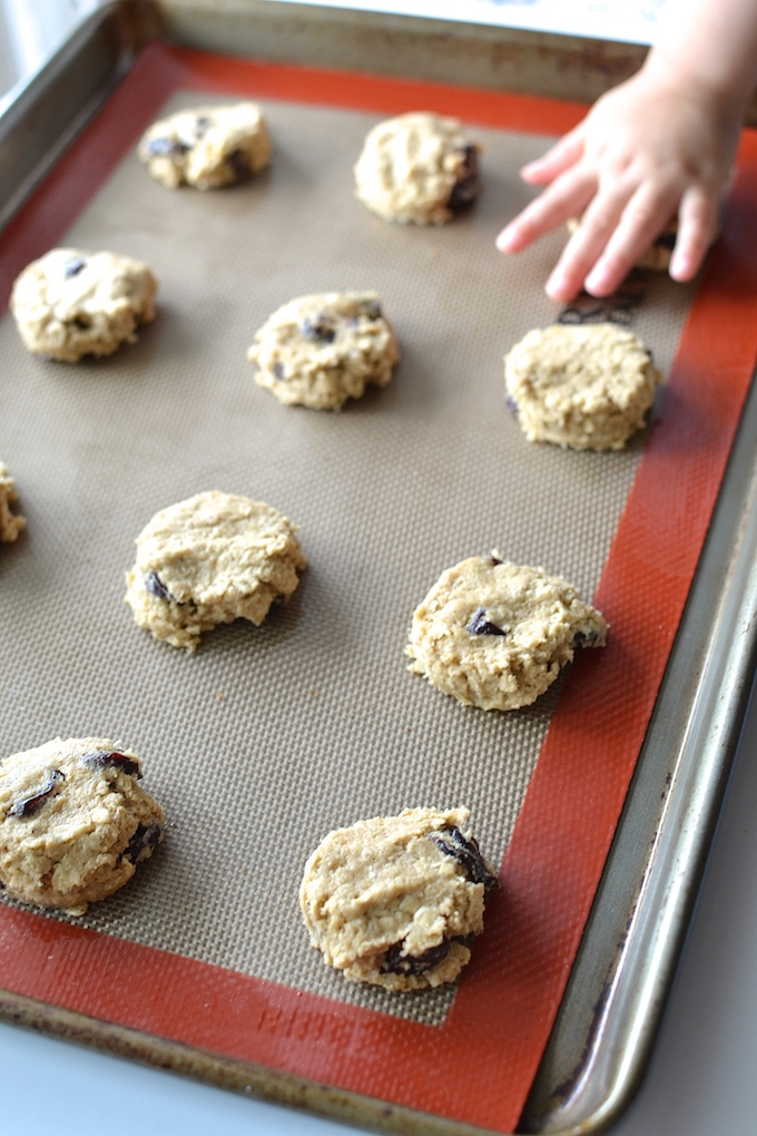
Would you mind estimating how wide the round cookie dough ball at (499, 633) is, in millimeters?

Approximately 62 mm

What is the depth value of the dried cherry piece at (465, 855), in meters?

Approximately 0.492 m

